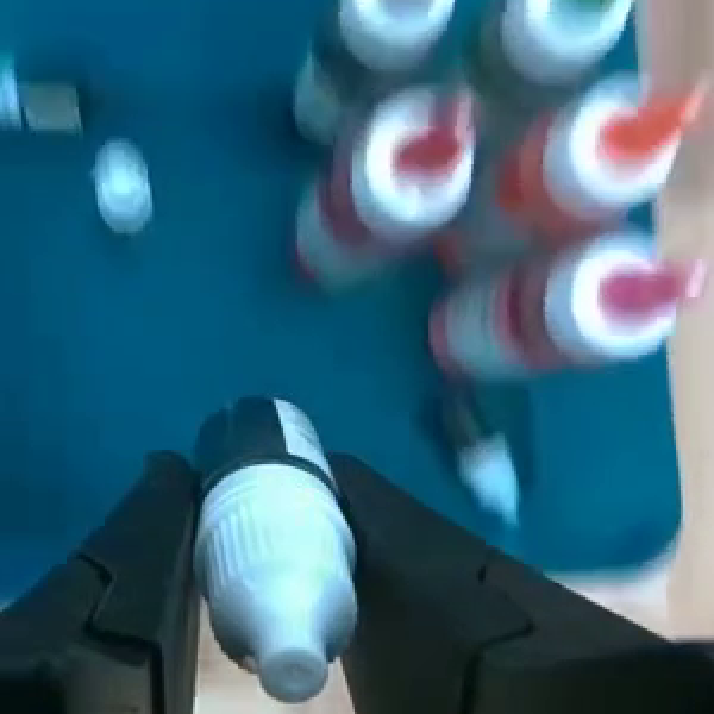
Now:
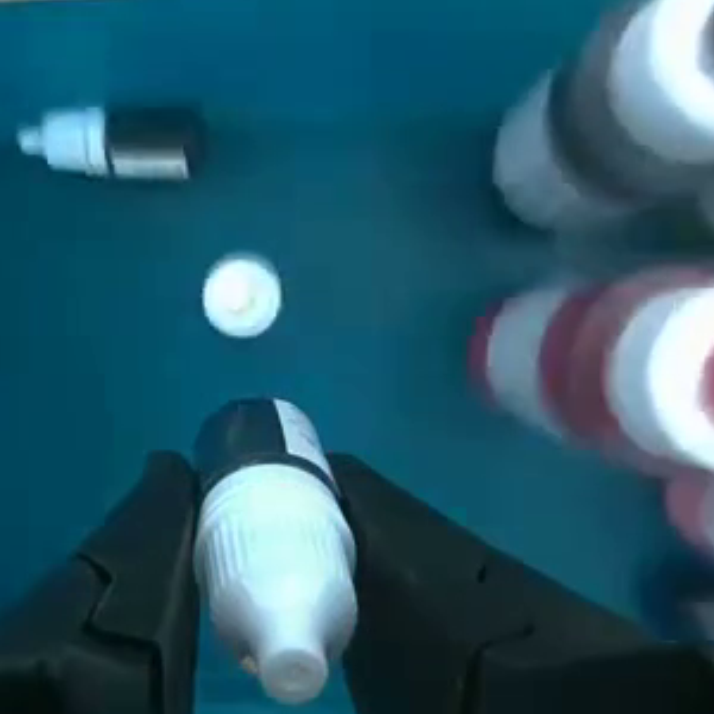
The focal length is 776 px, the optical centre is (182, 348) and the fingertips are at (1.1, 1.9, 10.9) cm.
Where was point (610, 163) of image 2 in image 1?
[350, 82]
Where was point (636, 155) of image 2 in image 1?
[360, 72]
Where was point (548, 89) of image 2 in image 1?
[312, 42]
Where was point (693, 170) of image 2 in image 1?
[391, 78]
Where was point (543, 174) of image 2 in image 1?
[319, 105]
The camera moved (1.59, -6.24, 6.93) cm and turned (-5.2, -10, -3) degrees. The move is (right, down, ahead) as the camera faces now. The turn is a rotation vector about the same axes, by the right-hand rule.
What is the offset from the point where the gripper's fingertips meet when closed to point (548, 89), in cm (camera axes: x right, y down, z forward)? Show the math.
Match in image 1: (312, 42)
Lens distortion: small
With the camera's turn undone = (312, 42) rotated by (5.2, 10, 3) degrees = (486, -49)
Shift in y = -49 − 89 = -138 px
Pixels from centre = -49 − 348 = -397 px
Depth = (focal length × move down − pixels from centre × move ahead) ÷ shift = (776 × (-6.24) − (-397) × 6.93) ÷ (-138) = (-4842.24 − (-2751.21)) ÷ (-138) = -2091.03 ÷ (-138) = 15.2 cm
Right of the camera = (x − centre x) × depth ÷ focal length = (548 − 182) × 15.2 ÷ 776 = 7.2 cm
Down from the camera = (y − centre y) × depth ÷ focal length = (89 − 348) × 15.2 ÷ 776 = -5.1 cm
Offset = (right, down, depth) − fingertips = (7.2, -5.1, 15.2) − (1.1, 1.9, 10.9) = (6.1, -7.0, 4.3) cm
Between the fingers? no
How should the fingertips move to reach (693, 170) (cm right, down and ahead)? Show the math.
Match in image 1: (391, 78)
Lens distortion: small
With the camera's turn undone = (391, 78) rotated by (5.2, 10, 3) degrees = (574, -10)
Shift in y = -10 − 170 = -180 px
Pixels from centre = -10 − 348 = -358 px
Depth = (focal length × move down − pixels from centre × move ahead) ÷ shift = (776 × (-6.24) − (-358) × 6.93) ÷ (-180) = (-4842.24 − (-2480.94)) ÷ (-180) = -2361.3 ÷ (-180) = 13.1 cm
Right of the camera ≈ 8.8 cm
Down from the camera ≈ -3.1 cm
Offset = (right, down, depth) − fingertips = (8.8, -3.1, 13.1) − (1.1, 1.9, 10.9) = (7.7, -5.0, 2.2) cm
Between the fingers? no
